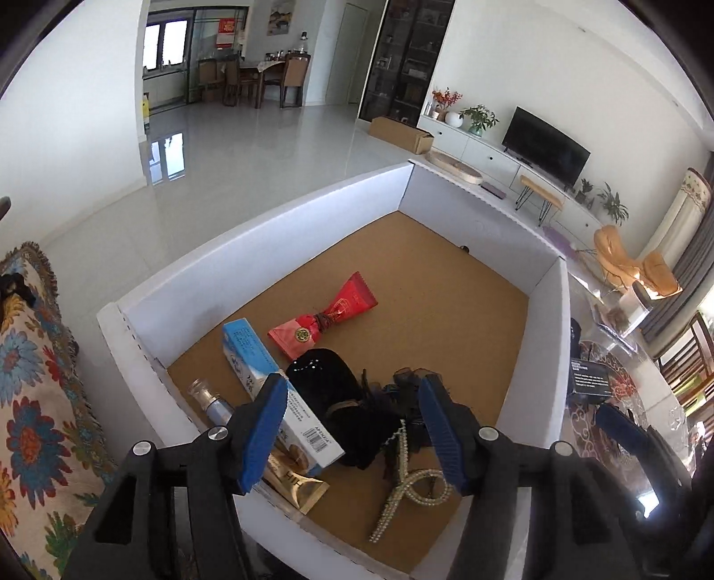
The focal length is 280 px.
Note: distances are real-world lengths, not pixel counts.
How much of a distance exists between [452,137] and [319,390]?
10.115 feet

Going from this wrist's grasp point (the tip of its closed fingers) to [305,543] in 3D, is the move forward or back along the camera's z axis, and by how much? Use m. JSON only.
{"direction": "back", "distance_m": 0.035}

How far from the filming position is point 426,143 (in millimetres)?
2407

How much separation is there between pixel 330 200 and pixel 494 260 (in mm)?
300

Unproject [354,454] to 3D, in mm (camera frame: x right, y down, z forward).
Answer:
(3, 109, 186)

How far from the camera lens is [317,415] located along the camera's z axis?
0.662ft

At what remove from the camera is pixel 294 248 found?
30.5 centimetres

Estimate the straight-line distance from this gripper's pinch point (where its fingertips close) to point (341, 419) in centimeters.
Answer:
8.4

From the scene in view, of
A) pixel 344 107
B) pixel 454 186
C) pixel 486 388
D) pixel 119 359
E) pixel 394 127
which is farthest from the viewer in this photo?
pixel 344 107

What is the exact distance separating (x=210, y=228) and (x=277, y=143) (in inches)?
56.06

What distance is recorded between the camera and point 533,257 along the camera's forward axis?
1.210 feet

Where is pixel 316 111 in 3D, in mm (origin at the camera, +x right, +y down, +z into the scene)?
(-479, -2861, 3187)

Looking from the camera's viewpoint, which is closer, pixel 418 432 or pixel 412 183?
pixel 418 432

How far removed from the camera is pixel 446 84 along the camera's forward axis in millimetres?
2108

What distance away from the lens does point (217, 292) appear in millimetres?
239

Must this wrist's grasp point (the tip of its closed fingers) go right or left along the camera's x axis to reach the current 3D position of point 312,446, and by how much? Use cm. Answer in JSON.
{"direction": "left", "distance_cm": 2.5}

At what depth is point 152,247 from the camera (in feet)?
3.542

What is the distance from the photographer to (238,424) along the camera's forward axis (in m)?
0.079

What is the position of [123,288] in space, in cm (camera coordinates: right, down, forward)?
(-97.8, -9.3, 89.3)

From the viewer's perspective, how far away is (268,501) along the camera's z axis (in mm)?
106

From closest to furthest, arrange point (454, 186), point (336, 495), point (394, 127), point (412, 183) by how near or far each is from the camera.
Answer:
point (336, 495), point (454, 186), point (412, 183), point (394, 127)

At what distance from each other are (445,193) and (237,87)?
4.461 meters

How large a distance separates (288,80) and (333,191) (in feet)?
13.696

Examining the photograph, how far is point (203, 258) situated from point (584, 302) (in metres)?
0.724

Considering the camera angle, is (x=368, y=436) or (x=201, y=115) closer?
(x=368, y=436)

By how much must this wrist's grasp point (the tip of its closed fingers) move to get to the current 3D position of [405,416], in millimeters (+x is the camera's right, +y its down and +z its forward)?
(45, 51, 75)

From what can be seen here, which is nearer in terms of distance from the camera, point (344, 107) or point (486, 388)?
point (486, 388)
